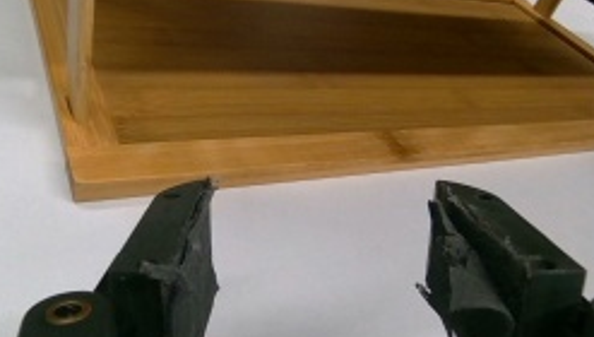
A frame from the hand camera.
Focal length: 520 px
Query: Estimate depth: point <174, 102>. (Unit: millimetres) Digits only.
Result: 245
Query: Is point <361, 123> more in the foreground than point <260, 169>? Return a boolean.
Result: false
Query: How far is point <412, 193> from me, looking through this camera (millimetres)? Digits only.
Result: 254
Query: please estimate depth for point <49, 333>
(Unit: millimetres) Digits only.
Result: 65
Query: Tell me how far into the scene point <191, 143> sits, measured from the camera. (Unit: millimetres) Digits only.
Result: 218
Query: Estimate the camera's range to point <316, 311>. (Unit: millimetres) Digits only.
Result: 184
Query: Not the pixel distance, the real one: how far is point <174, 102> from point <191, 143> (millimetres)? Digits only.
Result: 36
